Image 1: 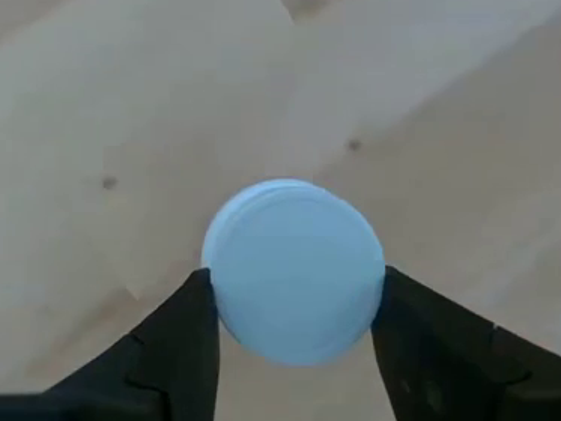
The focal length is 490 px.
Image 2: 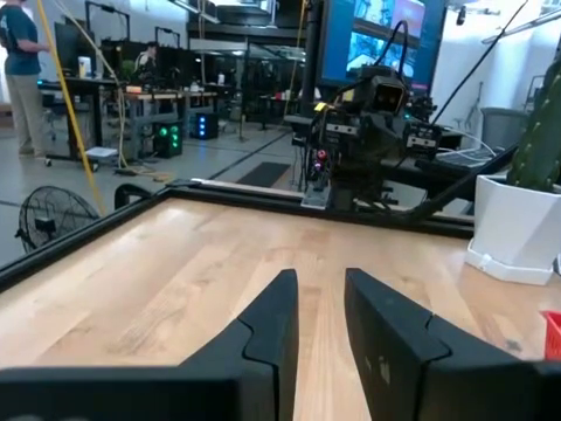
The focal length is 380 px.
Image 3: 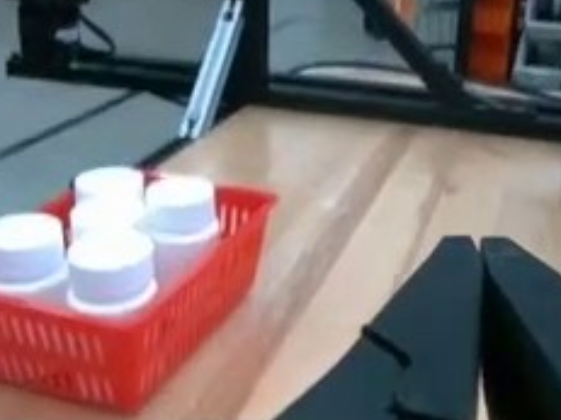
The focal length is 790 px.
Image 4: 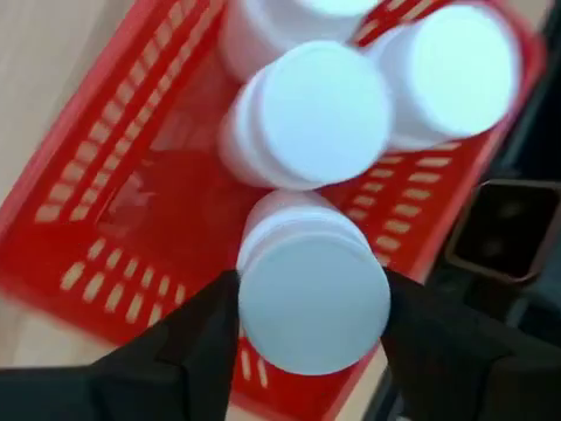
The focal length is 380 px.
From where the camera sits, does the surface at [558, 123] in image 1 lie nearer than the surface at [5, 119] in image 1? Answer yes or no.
No
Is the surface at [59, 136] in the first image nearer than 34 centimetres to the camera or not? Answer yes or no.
Yes
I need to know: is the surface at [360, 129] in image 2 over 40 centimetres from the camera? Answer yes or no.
Yes
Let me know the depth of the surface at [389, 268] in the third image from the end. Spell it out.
Fifty-eight centimetres
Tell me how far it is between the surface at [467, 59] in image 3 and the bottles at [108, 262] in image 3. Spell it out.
Two hundred sixty-nine centimetres
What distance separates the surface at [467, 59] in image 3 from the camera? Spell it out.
Two hundred eighty-six centimetres
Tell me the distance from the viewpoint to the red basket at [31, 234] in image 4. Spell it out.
Ten centimetres
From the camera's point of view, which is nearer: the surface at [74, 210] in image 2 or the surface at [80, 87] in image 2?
The surface at [74, 210] in image 2
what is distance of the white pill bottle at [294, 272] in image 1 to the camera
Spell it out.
Ten centimetres
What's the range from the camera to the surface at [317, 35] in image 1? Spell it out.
Seventeen centimetres
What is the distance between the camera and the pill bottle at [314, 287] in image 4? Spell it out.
Nine centimetres
